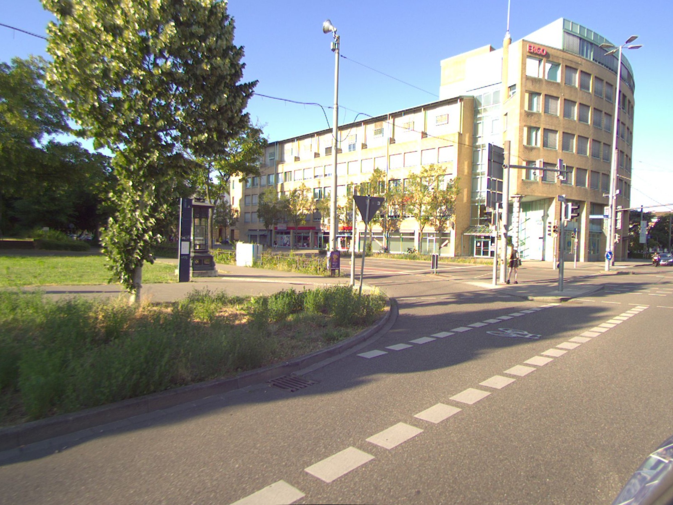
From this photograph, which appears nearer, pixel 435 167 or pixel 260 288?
pixel 260 288

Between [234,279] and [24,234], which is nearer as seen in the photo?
[234,279]

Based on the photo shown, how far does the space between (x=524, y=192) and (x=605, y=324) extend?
39.3 metres

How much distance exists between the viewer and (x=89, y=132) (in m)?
7.00

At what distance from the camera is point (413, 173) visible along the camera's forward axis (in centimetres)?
5109

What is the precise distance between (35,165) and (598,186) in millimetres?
56004

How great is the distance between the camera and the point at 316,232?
7245 cm

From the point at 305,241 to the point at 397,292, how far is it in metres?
63.9

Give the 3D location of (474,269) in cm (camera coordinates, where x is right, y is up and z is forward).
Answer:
(881, -106, 2687)

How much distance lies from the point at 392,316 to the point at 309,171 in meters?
65.9

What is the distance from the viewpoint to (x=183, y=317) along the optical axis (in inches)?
288

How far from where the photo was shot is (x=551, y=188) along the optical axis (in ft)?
148

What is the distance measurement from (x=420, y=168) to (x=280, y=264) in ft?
123

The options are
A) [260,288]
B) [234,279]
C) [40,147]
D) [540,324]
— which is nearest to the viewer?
[540,324]

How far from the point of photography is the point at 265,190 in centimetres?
7543

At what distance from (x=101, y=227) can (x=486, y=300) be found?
33.9ft

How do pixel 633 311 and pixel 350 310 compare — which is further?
pixel 633 311

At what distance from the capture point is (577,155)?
46.8 meters

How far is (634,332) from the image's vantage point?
7873mm

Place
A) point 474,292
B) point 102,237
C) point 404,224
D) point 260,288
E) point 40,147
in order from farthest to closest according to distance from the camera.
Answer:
point 404,224
point 40,147
point 474,292
point 260,288
point 102,237

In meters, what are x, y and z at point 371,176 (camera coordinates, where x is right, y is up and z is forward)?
(4.78, 9.95, 56.69)

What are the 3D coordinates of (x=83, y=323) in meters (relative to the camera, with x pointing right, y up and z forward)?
(-3.41, -0.92, 5.57)

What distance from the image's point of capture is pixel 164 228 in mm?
8165
